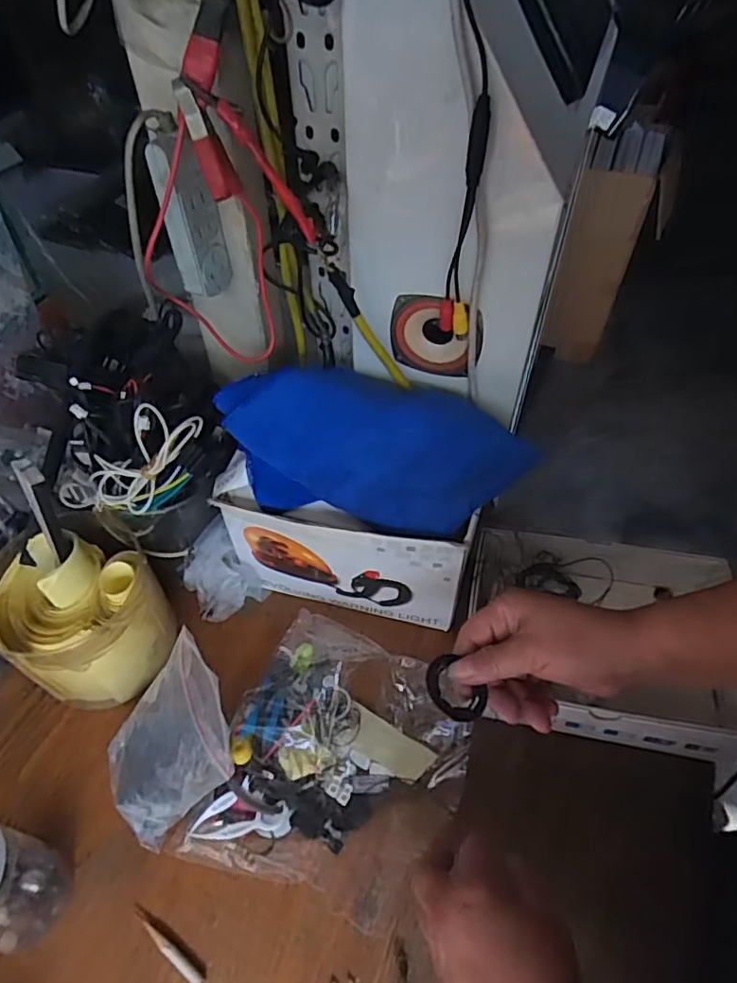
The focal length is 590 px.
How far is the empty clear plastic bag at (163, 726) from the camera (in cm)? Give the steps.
Edges: (184, 628), (155, 850)
Actual span: about 16.4 cm
Span in pixels = sqrt((184 - 155)^2 + (850 - 628)^2) = 224 px
Distance = focal length * actual span / span in pixels = 590 * 16.4 / 224 = 43.2 cm
